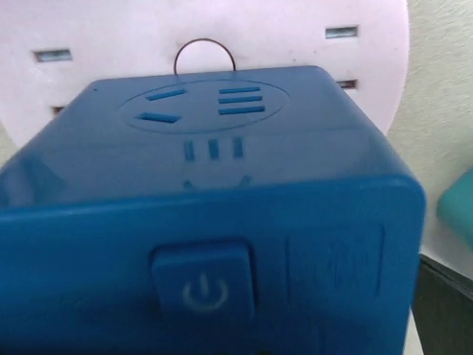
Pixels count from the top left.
How far apart are the jaw tips and the blue cube socket seen at (x=181, y=246) in centimetres?
Distance is 9.7 cm.
